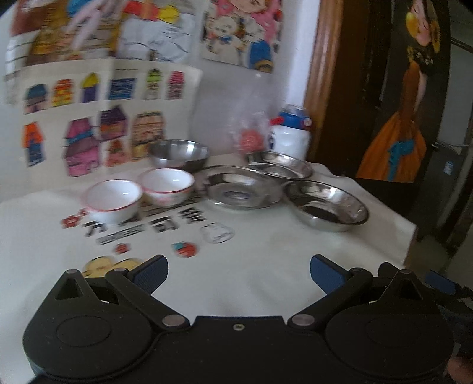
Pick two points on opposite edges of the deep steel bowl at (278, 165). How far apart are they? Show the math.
Actual size ≈ 15.3 cm
Edge pixels: (246, 155), (309, 177)
Size in the image = √((309 - 246)² + (177 - 155)²) = 67 px
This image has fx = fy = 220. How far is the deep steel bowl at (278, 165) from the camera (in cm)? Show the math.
Depth = focal length · actual size / size in the image = 220 · 15.3 / 67 = 50.2 cm
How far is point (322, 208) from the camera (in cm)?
40.5
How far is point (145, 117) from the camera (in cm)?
39.7
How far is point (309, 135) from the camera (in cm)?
56.4
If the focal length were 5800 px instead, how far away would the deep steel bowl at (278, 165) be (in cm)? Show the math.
Depth = focal length · actual size / size in the image = 5800 · 15.3 / 67 = 1324.5 cm
